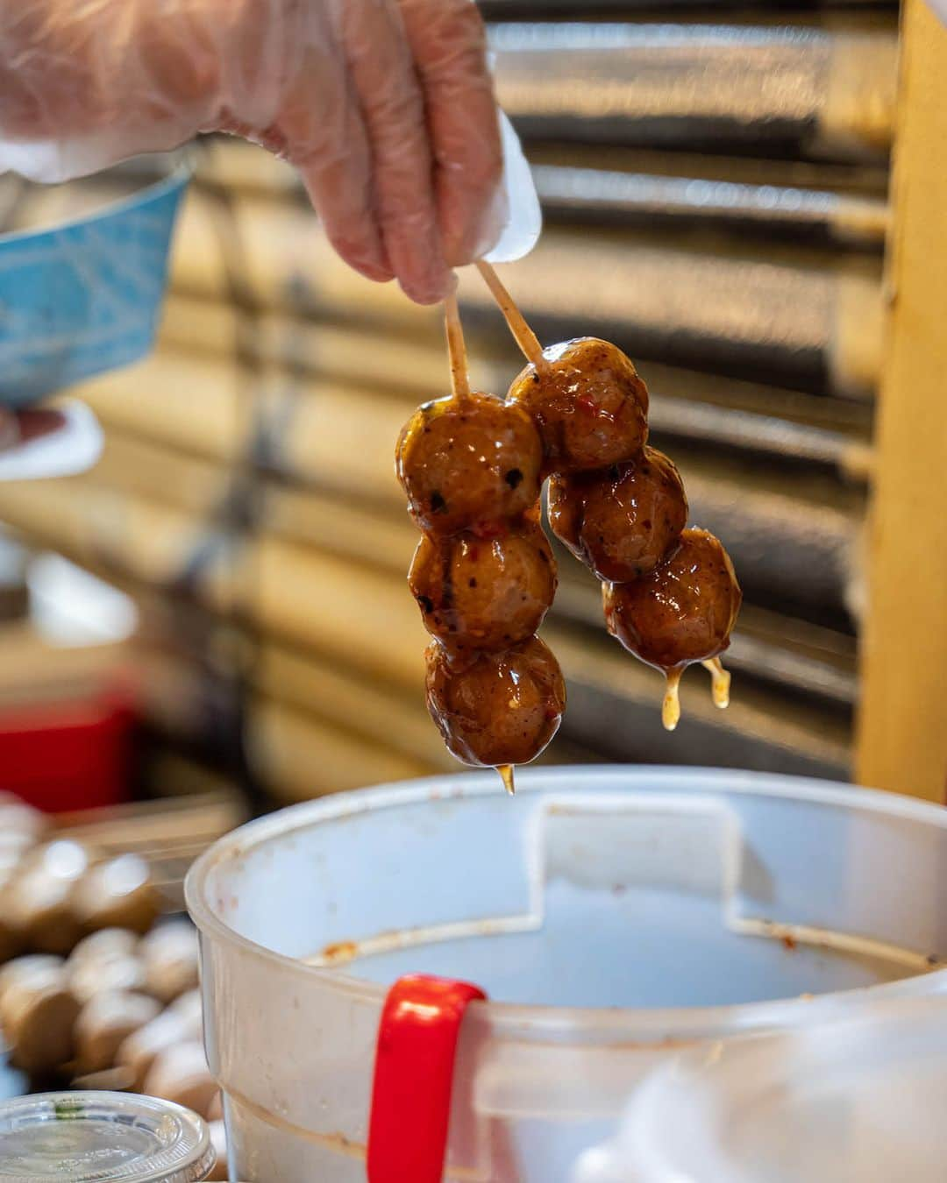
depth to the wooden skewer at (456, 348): 53 centimetres
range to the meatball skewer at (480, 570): 53 centimetres
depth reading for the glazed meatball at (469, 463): 52 centimetres
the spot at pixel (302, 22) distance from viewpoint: 57 centimetres
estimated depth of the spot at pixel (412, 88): 58 centimetres
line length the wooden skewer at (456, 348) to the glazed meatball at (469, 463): 3 centimetres
